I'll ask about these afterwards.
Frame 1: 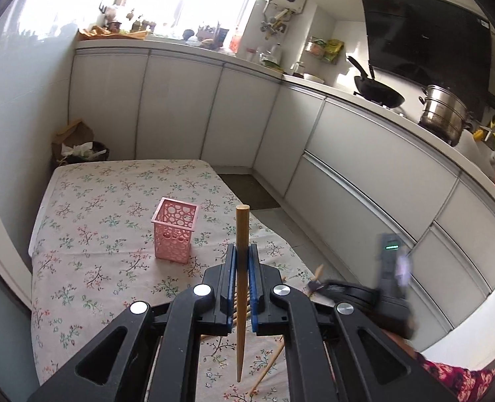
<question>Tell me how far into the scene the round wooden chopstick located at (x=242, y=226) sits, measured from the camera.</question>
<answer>113 mm</answer>
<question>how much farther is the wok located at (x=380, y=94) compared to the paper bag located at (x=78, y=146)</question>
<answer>252 mm</answer>
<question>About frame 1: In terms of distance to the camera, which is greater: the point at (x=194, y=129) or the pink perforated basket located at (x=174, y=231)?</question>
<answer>the point at (x=194, y=129)</answer>
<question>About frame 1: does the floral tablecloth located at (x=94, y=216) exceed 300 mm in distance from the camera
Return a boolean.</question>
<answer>true</answer>
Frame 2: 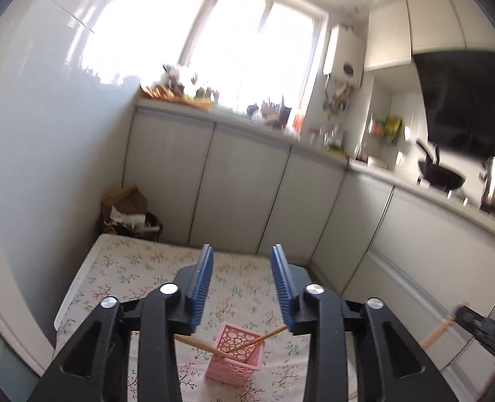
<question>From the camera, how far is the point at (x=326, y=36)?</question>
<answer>1306 mm</answer>
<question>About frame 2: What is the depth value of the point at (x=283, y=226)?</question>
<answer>1178 mm</answer>
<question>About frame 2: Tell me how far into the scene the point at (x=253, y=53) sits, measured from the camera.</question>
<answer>1391 mm</answer>
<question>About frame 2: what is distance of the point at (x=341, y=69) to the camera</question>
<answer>1302 mm</answer>
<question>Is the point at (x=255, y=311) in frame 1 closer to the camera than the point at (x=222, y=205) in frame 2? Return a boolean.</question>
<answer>true</answer>
